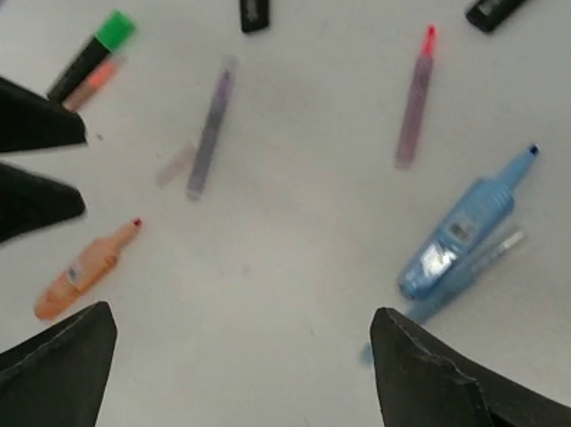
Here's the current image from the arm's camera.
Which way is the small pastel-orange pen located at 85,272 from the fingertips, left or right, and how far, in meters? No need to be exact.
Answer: That's 0.14 meters left.
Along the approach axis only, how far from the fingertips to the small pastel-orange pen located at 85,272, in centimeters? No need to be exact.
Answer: 20 centimeters from the fingertips.
